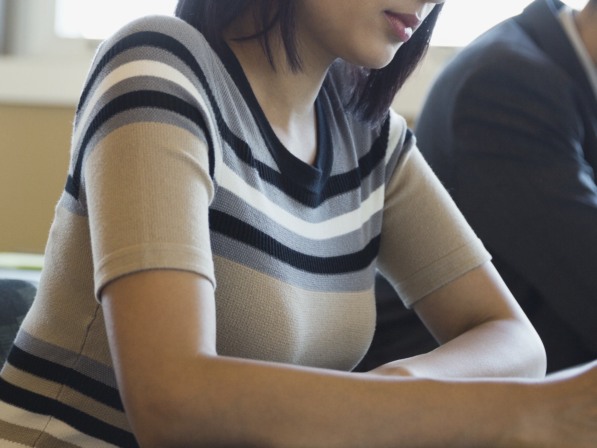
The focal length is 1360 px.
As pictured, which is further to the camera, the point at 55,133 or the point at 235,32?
the point at 55,133

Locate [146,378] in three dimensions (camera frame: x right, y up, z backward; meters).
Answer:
(-0.12, -0.13, -1.10)

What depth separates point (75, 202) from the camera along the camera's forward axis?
1.28 m

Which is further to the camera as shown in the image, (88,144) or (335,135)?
(335,135)

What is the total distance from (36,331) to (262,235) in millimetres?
240

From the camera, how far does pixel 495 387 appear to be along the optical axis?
116 centimetres

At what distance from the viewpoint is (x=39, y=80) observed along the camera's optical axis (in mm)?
3327

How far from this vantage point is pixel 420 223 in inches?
63.1

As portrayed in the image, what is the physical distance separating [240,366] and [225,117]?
315 mm

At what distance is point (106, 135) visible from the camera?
47.5 inches

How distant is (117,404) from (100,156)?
0.24 metres

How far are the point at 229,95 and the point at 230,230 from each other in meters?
0.14

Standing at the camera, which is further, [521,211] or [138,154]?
[521,211]

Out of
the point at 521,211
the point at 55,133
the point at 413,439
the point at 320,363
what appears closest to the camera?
the point at 413,439

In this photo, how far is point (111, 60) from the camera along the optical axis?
4.20 feet

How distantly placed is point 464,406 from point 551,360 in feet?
3.67

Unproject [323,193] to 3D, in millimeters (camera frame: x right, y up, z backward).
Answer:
(26, 33, -1473)

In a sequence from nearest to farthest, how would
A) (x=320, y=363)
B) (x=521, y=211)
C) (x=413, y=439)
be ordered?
(x=413, y=439) → (x=320, y=363) → (x=521, y=211)

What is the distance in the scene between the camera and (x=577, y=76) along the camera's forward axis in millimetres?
2450

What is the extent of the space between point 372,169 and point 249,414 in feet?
1.79

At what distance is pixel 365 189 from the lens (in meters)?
1.56

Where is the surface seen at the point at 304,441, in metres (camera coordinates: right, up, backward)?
(0.00, -0.17, -1.10)

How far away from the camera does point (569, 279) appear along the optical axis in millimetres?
2196
